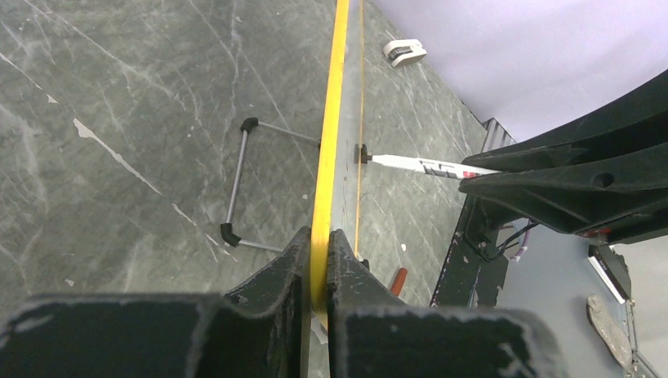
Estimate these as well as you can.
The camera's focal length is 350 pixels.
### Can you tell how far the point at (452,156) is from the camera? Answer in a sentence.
The camera is separated from the point at (452,156) by 25.7 inches.

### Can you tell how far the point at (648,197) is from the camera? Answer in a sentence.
The camera is separated from the point at (648,197) by 7.0 inches.

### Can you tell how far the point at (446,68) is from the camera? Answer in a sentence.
The camera is separated from the point at (446,68) by 31.2 inches.

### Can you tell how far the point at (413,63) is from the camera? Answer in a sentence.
The camera is separated from the point at (413,63) by 27.8 inches.

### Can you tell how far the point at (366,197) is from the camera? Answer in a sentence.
The camera is separated from the point at (366,197) by 19.1 inches.

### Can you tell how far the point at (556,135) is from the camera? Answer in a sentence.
The camera is separated from the point at (556,135) by 8.3 inches.

